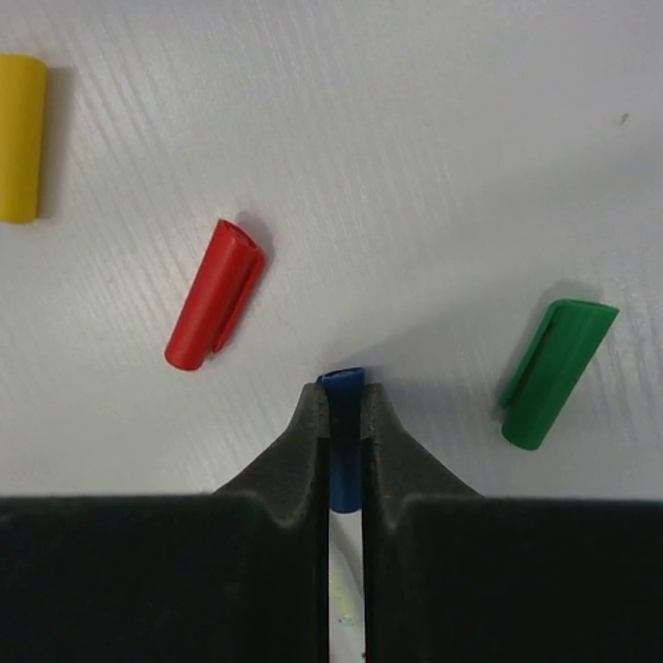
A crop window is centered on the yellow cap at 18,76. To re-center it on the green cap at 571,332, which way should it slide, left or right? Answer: Right
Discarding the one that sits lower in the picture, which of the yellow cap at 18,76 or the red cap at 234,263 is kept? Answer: The yellow cap
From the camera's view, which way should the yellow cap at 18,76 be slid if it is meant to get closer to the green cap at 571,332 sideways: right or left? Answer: Right
